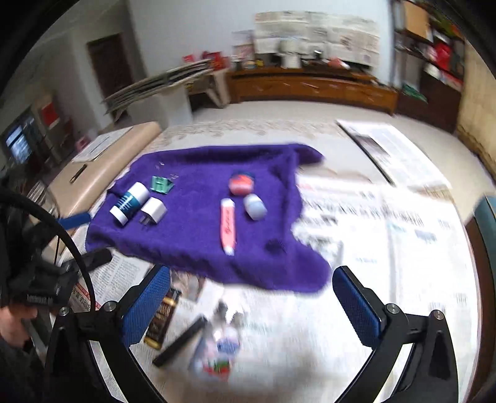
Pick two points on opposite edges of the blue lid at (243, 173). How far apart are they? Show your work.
Actual span ≈ 3.2 cm
Endpoints: (233, 173), (254, 175)
Apparent span = √((254 - 233)² + (175 - 173)²) = 21 px
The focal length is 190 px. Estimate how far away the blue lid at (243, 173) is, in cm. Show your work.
Depth = focal length × actual span / apparent span = 190 × 3.2 / 21 = 29.0 cm
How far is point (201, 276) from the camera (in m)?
0.21
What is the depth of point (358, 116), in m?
1.41
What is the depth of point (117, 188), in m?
0.30
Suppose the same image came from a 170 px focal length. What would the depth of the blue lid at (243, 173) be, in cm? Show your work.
Depth = focal length × actual span / apparent span = 170 × 3.2 / 21 = 25.9 cm
